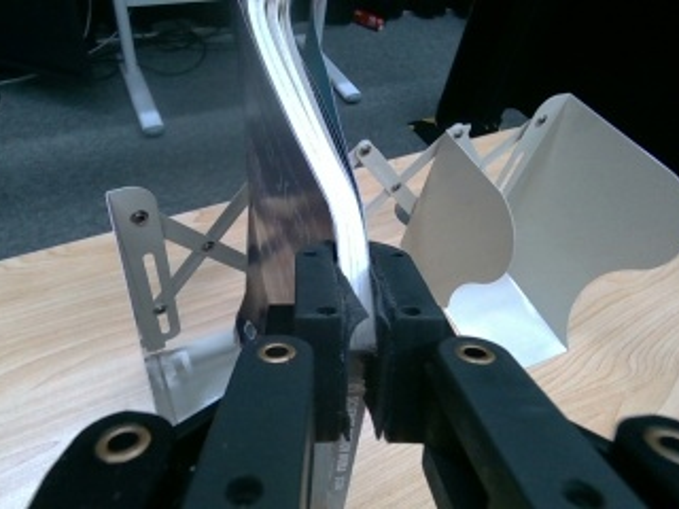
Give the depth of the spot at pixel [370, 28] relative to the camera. approximately 2.20 m
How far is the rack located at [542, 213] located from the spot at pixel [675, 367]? approximately 0.19 m
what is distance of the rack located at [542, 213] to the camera approximately 0.41 m
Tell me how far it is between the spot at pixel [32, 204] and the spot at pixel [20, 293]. approximately 1.02 m
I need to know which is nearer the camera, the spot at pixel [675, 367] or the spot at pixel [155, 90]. the spot at pixel [675, 367]
